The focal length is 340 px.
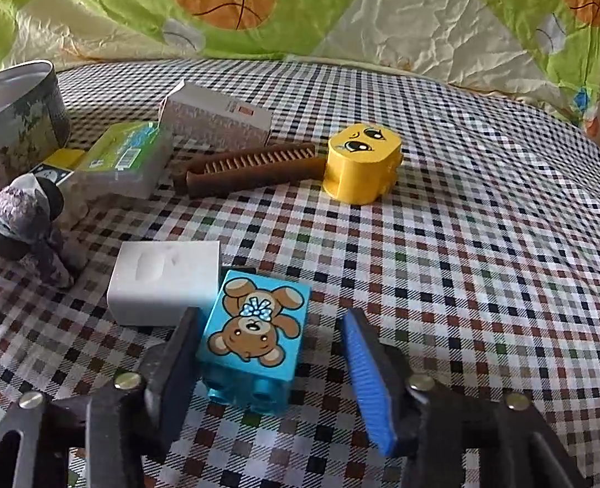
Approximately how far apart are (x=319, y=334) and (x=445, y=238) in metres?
0.10

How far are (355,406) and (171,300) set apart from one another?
0.269 ft

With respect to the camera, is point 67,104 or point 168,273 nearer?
point 168,273

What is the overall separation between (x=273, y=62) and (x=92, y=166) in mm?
341

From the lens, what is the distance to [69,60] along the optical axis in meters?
0.41

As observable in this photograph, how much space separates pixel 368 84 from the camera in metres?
0.39

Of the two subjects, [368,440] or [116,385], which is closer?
[116,385]

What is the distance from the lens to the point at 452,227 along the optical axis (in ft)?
0.66

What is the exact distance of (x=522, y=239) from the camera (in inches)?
7.84

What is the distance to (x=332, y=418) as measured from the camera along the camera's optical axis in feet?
0.38

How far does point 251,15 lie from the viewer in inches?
14.55

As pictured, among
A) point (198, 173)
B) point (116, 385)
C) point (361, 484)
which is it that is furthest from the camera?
point (198, 173)

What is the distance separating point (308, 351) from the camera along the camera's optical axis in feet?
0.44

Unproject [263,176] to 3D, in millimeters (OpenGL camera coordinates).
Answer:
(-23, 42, -210)

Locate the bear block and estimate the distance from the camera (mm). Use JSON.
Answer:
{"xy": [254, 334], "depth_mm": 105}

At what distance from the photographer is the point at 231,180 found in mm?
202

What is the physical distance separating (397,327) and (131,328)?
11.8 centimetres

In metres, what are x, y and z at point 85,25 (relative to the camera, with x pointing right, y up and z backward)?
(-0.331, 0.343, -0.371)
